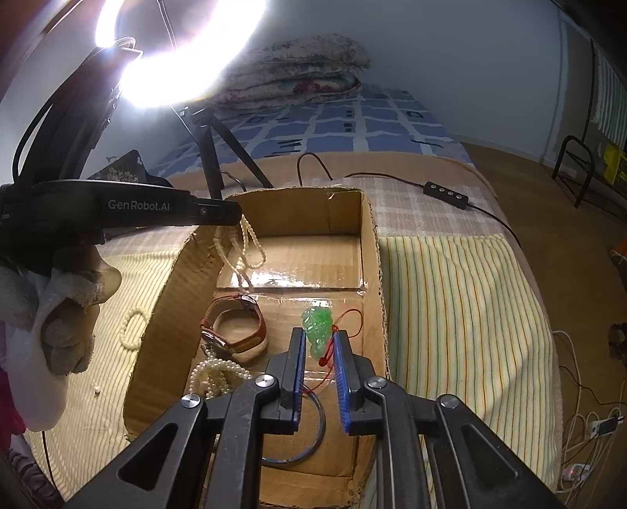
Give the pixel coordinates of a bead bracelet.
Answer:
[131, 328]

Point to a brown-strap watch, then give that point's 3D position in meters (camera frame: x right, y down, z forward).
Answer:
(235, 324), at (-0.076, 0.050, 0.217)

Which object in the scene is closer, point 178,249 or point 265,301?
point 265,301

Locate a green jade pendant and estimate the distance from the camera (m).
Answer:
(316, 324), 0.125 m

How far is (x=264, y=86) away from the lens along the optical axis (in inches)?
30.64

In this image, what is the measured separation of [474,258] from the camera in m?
0.23

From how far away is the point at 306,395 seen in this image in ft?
0.55

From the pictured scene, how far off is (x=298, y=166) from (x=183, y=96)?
24.1 cm

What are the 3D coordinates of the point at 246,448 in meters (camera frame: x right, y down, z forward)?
(-0.017, 0.044, 0.047)

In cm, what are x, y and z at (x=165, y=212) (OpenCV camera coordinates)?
(-6.9, -2.7, 9.2)

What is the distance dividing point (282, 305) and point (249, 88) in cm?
102.2

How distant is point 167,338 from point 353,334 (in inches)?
6.38

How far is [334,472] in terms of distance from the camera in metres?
0.13

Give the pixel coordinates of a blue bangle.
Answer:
(313, 431)

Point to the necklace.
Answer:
(243,250)

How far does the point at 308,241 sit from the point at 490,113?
1.68 meters

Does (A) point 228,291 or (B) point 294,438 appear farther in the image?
(A) point 228,291

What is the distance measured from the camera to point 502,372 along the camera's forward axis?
0.488 feet

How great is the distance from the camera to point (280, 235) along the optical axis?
284 mm

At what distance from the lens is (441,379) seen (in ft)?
0.53

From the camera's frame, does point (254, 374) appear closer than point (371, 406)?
No

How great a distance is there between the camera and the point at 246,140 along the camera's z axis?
1.978ft

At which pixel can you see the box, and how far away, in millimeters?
(376, 274), 169 millimeters
